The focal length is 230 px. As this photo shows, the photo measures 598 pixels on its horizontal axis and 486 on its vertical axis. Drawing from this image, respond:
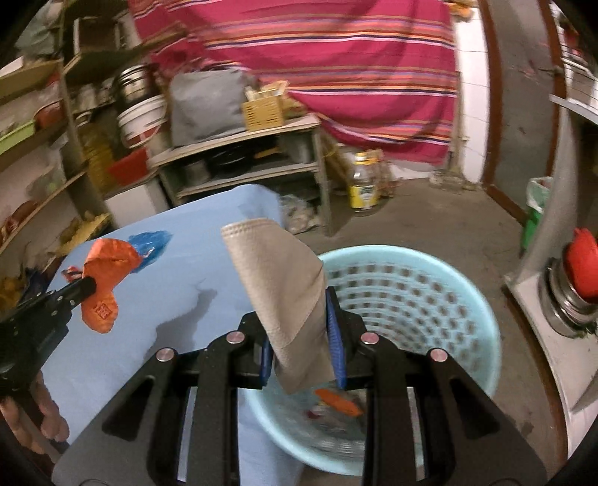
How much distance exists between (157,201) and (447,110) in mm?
1773

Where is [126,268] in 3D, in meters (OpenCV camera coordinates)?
(-0.190, 0.034, 0.201)

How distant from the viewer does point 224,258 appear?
0.344 meters

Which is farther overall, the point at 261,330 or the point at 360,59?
the point at 360,59

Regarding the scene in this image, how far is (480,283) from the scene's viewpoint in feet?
2.406

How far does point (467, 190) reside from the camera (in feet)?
4.173

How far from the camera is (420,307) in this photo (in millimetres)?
276

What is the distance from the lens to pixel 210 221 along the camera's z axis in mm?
443

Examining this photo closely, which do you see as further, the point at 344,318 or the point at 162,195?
the point at 162,195

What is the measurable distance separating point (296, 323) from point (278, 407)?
0.496ft

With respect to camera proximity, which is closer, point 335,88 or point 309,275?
point 309,275

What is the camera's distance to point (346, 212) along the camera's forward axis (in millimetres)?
1284

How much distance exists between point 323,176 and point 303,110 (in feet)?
1.271

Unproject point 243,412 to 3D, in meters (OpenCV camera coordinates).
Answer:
(-0.051, 0.162, 0.164)

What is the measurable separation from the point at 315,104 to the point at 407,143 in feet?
2.056

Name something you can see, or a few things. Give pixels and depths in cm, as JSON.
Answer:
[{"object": "beige paper napkin", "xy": [280, 295], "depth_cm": 8.0}, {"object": "light-blue basket", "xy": [429, 299], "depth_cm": 25.9}]

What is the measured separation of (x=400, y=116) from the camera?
1.141m

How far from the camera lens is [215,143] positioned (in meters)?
0.857
